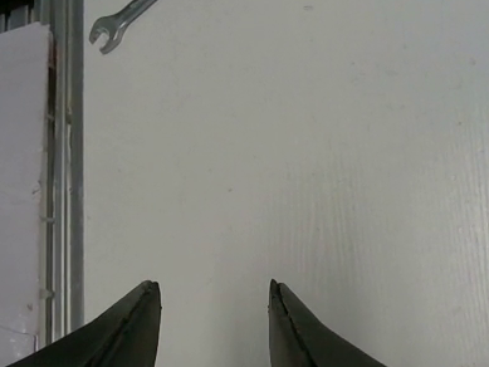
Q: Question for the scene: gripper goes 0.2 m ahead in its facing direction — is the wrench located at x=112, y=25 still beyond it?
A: yes
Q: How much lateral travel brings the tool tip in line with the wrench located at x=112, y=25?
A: Looks like 4.0 in to the left.
